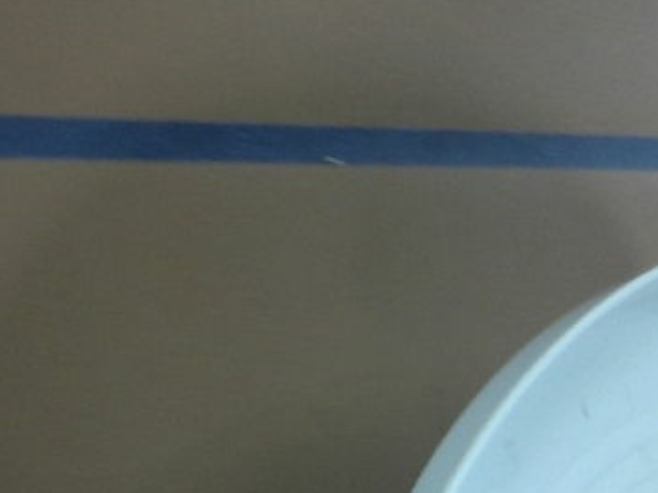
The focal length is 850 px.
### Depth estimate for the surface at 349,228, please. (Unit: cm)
Roughly 22.0 cm from the viewpoint.

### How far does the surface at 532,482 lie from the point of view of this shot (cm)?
Somewhere near 17.1 cm.

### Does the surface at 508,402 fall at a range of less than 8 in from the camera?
yes

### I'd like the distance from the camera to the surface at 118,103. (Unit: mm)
Estimated at 198 mm.

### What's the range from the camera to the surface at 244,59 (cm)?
Approximately 20.9 cm.

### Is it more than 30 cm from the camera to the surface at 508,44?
no

